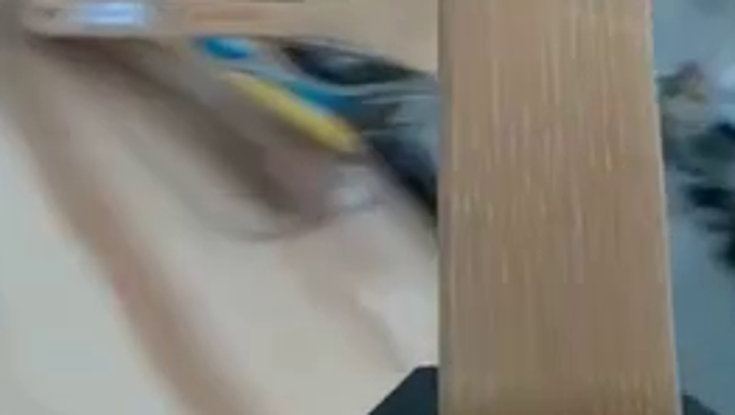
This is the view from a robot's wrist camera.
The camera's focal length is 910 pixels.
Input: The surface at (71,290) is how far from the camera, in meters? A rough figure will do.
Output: 0.41 m.
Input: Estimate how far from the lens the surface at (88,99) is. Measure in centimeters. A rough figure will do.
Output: 53 cm.
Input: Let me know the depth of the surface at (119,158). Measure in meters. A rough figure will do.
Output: 0.50 m.
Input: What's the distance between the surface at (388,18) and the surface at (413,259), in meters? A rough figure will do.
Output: 0.15 m.
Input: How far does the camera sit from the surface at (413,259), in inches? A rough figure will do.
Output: 21 in.
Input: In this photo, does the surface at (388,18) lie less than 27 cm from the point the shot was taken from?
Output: No.
